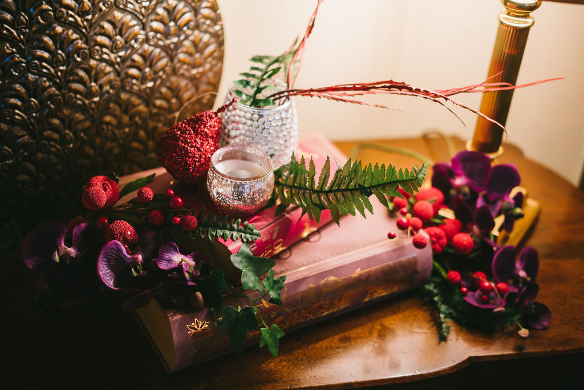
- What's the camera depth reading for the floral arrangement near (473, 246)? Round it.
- 72cm
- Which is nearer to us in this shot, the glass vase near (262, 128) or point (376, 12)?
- the glass vase near (262, 128)
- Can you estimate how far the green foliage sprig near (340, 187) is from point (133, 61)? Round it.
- 23cm
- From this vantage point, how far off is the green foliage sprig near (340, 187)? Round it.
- 65cm
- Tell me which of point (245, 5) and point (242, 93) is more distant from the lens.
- point (245, 5)
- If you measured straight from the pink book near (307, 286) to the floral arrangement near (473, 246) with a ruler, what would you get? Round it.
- 17cm
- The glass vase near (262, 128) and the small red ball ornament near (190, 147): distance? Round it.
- 6cm
